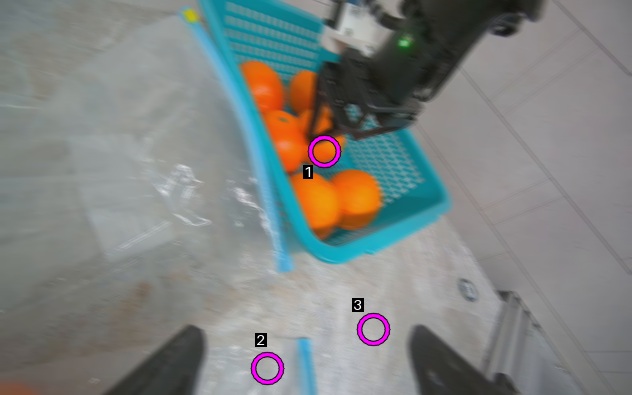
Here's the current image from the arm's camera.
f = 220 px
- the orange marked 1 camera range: 297 millimetres.
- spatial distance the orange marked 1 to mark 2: 236 millimetres.
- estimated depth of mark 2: 207 millimetres.
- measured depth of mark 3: 282 millimetres.
